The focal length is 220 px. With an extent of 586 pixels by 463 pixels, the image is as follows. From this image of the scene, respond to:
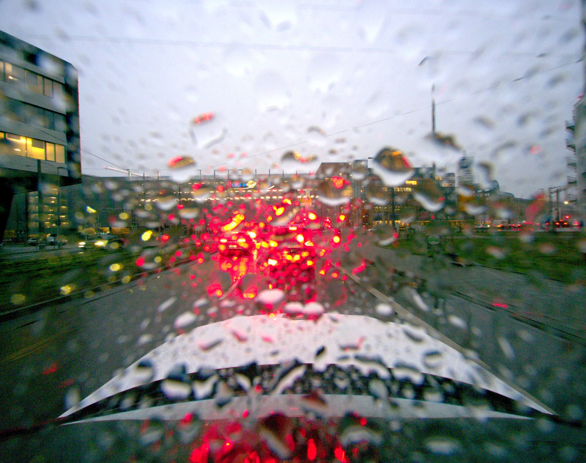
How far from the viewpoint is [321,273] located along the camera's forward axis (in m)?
8.10

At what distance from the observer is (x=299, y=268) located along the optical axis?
325 inches

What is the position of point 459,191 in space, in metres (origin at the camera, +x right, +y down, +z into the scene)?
(5.69, -1.34, 7.67)

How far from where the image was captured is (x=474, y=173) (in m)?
7.61

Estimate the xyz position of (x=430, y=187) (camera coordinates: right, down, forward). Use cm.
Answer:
(497, -156, 820)

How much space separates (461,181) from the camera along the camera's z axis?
7668mm

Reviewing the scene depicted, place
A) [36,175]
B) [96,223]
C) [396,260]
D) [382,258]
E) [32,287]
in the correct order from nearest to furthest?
1. [32,287]
2. [396,260]
3. [382,258]
4. [36,175]
5. [96,223]

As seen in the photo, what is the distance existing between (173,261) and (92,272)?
10.7 feet

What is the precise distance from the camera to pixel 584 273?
6.04 m

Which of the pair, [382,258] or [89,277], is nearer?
[89,277]

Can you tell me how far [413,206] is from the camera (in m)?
8.49

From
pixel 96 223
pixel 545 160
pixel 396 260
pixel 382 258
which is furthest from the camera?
pixel 96 223

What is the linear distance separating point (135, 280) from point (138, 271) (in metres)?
0.88

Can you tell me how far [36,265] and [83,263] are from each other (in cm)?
252

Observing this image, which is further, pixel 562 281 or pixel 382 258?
pixel 382 258

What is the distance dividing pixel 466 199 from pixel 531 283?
335 centimetres

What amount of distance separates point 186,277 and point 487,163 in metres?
10.7

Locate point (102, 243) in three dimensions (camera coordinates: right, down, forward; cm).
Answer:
(-1889, 125, 2125)

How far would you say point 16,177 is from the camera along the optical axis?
84.6 feet

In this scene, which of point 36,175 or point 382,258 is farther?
point 36,175

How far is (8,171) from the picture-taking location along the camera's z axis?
23536 mm

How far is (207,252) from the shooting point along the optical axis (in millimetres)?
14817

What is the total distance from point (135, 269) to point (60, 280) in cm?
202
